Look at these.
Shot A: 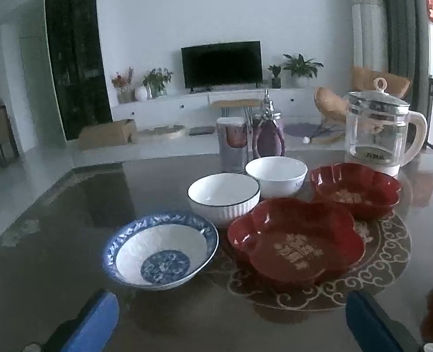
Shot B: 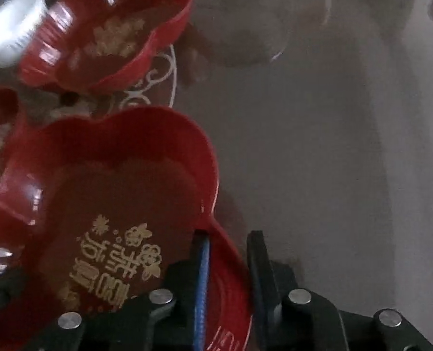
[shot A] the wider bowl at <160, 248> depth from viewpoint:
0.39 m
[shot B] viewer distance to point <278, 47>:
0.23 m
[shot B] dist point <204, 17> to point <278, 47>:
0.08 m
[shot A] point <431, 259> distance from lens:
0.30 m
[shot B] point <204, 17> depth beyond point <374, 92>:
0.06 m
